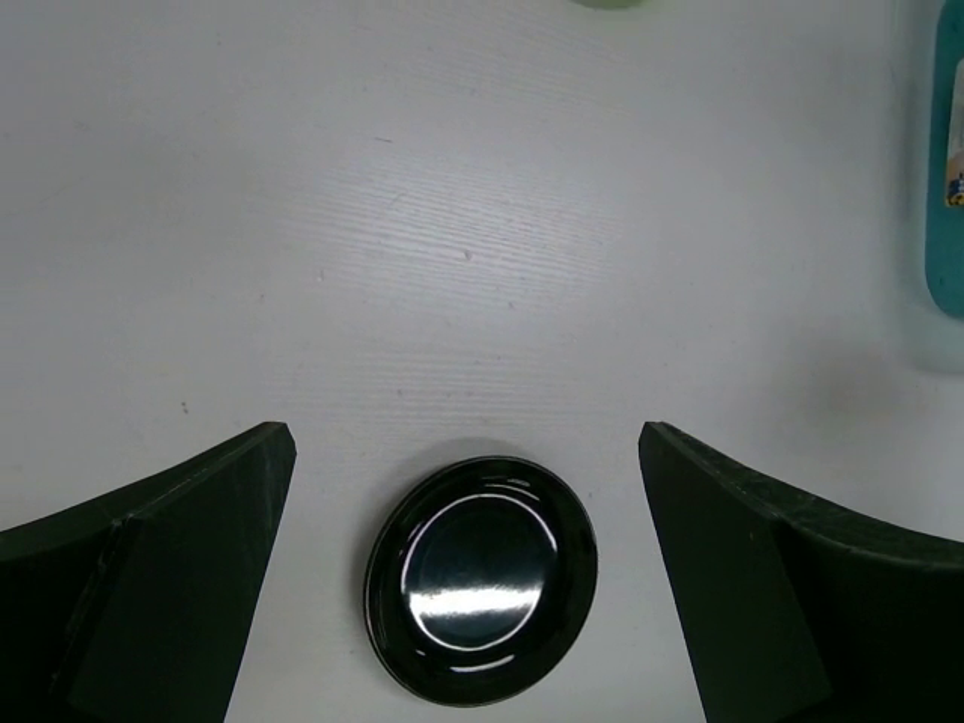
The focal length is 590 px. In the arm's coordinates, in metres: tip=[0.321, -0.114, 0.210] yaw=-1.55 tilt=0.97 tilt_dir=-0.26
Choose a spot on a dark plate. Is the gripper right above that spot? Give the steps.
Dark plate: pixel (479, 579)
Going straight down, the gripper lands at: (345, 409)
Gap right in the picture ≈ 0.079 m
Gap up in the picture ≈ -0.104 m
Picture right, in the arm's axes = (cos(yaw), sin(yaw)) = (cos(-1.55), sin(-1.55)) = (0.021, -1.000)
Picture up, in the arm's axes = (-sin(yaw), cos(yaw)) = (1.000, 0.021)
Move = gap right · picture right + gap up · picture up = 0.079 · (0.021, -1.000) + (-0.104) · (1.000, 0.021) = (-0.102, -0.081) m
Goal = tip + move = (0.321, -0.114) + (-0.102, -0.081) = (0.219, -0.195) m
Distance to move = √((-0.102)² + (-0.081)²) = 0.130 m
Lined up (within 0.02 m)? 0.130 ≥ 0.02, so no
